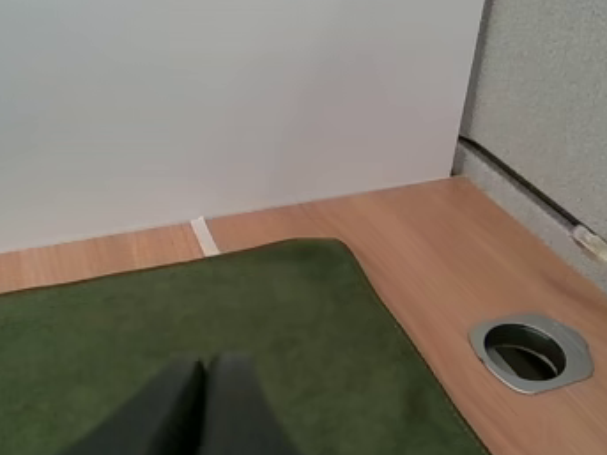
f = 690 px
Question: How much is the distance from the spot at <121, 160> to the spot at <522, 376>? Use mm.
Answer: 332 millimeters.

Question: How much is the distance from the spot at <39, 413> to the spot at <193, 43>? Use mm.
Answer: 271 millimeters.

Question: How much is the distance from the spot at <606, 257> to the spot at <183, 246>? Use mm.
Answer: 329 millimeters.

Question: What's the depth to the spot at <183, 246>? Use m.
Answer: 0.554 meters.

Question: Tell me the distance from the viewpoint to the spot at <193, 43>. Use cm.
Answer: 49.6 centimeters.

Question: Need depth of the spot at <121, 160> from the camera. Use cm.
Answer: 52.7 centimeters.

